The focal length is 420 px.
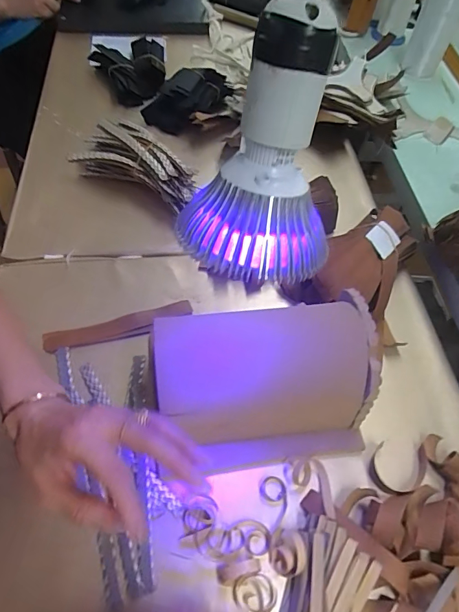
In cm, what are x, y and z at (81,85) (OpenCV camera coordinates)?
(-27.7, -41.3, 78.4)

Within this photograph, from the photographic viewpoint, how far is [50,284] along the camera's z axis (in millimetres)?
512

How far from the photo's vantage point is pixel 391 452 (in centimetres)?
42.6

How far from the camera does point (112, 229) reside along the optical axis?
1.907 ft

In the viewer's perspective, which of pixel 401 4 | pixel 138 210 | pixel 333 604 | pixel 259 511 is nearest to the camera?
pixel 333 604

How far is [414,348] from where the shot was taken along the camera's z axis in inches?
19.17

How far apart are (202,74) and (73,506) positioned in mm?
664

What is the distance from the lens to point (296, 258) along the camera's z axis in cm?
22.3

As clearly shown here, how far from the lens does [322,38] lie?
0.177 metres

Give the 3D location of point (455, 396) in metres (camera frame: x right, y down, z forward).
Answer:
(0.257, 0.102, 0.468)

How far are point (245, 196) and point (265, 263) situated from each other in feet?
0.122

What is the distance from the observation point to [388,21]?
2.645ft

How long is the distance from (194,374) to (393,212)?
0.338 metres

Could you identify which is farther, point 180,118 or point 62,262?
point 180,118

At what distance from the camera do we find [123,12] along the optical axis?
811 mm

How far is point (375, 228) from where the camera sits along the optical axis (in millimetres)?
501

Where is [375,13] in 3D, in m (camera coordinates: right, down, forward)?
(0.285, -0.569, 0.796)

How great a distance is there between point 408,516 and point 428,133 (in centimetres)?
57.6

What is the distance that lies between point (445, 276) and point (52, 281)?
489 millimetres

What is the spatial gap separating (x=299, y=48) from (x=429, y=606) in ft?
1.384

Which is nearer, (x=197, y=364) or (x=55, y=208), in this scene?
(x=197, y=364)

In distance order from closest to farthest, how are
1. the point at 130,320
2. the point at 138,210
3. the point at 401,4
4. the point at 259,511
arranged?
the point at 259,511
the point at 130,320
the point at 138,210
the point at 401,4
